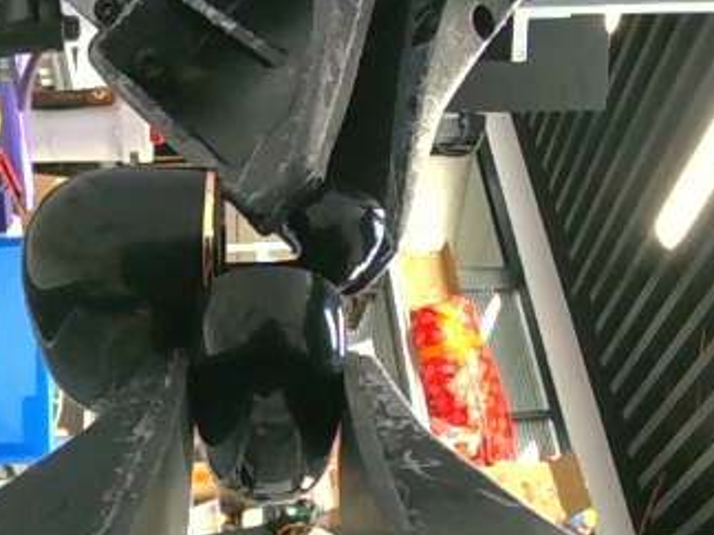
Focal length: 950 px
Depth comparison of the spot at pixel (393, 223) and the spot at pixel (679, 516): the farther is the spot at pixel (679, 516).
The camera is separated from the spot at pixel (602, 326) by 14.8 ft.
From where the picture was taken, the spot at pixel (677, 230) is about 12.9 ft away.
Going straight from the spot at pixel (393, 223) to the spot at pixel (602, 326) covers 14.8 ft.
The segment joining the spot at pixel (677, 230) and the spot at pixel (554, 397) has a length of 3.2 ft.
From the viewpoint of this photo, the spot at pixel (554, 397) is 14.5 ft away.
The distance separating the spot at pixel (653, 212) and the spot at pixel (642, 432) is roughly 3.2 ft.
The picture puts the spot at pixel (642, 432) at a depth of 14.2 ft.
